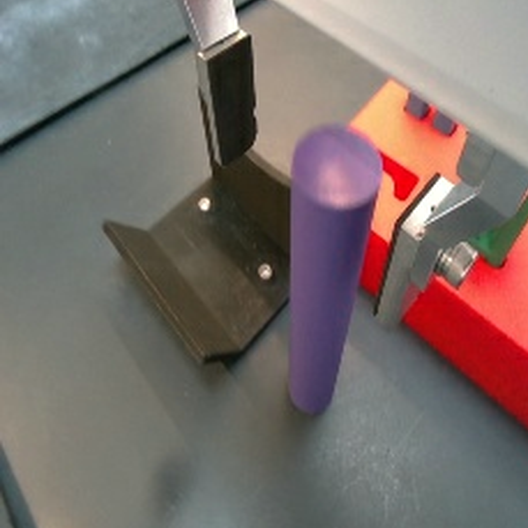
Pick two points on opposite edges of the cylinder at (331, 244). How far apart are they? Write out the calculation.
Physical size ≈ 14.6 cm
Opposite edges: (317, 411), (341, 127)
Apparent size = sqrt((341 - 317)^2 + (411 - 127)^2) = 285 px
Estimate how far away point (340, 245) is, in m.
0.130
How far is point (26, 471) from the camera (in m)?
0.225
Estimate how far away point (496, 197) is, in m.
0.094
